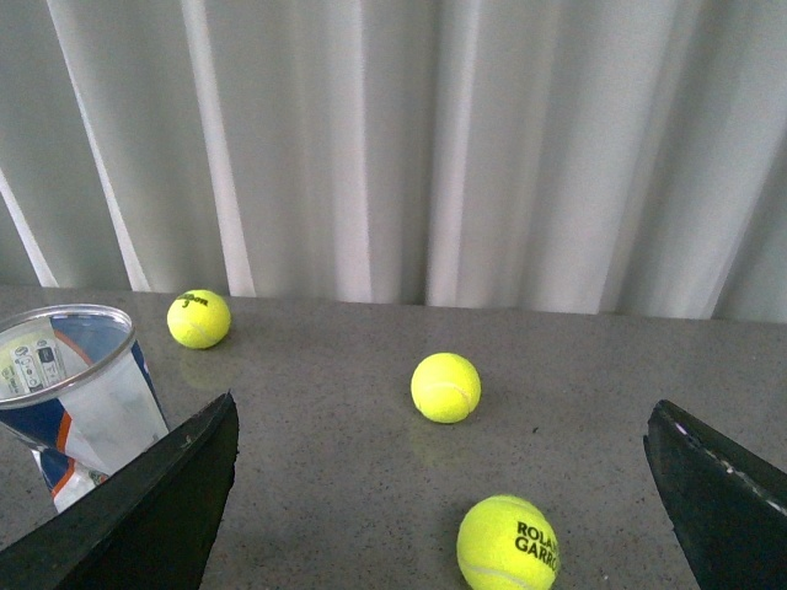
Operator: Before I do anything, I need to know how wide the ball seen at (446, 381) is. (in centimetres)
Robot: About 6.6 cm
